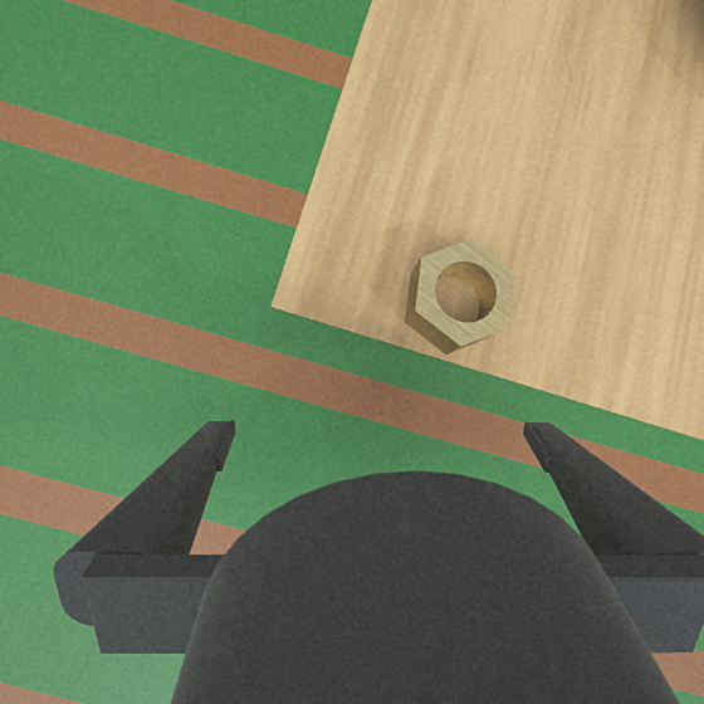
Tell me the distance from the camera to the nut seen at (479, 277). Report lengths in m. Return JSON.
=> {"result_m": 0.187}
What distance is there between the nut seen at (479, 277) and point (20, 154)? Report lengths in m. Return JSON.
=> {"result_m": 0.164}
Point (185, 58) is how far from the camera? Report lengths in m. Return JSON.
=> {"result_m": 0.200}
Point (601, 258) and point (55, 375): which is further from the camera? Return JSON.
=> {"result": "point (601, 258)"}
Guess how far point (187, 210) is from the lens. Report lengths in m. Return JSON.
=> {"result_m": 0.190}
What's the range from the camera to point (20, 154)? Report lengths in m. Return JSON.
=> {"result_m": 0.187}
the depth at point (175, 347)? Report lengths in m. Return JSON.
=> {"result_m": 0.182}
